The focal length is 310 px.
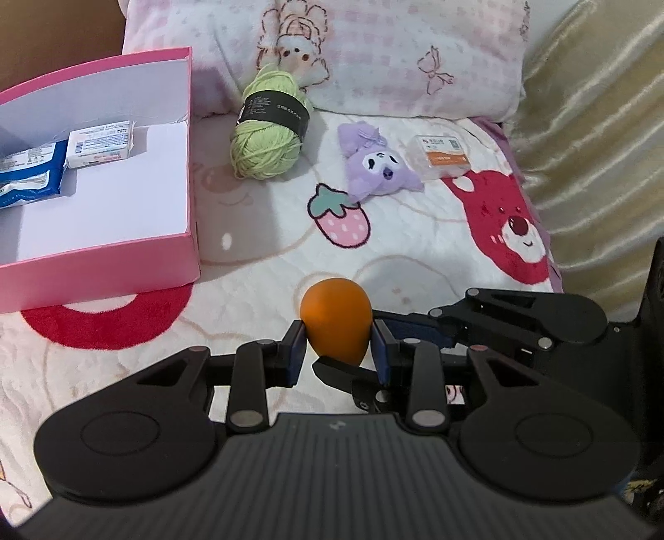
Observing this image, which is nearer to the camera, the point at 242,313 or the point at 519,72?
the point at 242,313

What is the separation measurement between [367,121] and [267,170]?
0.612 ft

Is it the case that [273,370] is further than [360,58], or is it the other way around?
[360,58]

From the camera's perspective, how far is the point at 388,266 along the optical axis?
339mm

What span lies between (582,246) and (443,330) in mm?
720

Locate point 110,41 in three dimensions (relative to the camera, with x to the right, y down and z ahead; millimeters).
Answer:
(-300, -287, 253)

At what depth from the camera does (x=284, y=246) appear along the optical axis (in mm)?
309

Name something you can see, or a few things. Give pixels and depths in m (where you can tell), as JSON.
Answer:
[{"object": "pink pillow", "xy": [373, 54], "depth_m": 0.342}, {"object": "clear plastic case", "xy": [439, 155]}, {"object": "pink box", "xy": [182, 266], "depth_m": 0.212}, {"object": "purple plush", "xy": [380, 165], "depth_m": 0.344}, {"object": "orange egg-shaped sponge", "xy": [336, 320], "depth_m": 0.149}]

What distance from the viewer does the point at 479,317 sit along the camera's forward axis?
0.478 ft

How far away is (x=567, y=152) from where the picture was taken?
2.140 ft

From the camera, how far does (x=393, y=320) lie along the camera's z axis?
164 mm

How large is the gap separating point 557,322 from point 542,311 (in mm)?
11

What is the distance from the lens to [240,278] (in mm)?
282

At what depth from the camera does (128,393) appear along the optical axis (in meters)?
0.059

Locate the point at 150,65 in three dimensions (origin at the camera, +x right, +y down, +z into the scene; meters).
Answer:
(-0.181, -0.186, 0.221)

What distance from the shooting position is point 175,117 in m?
0.302

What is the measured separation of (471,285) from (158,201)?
14.71 inches

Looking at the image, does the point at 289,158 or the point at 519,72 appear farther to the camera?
the point at 519,72
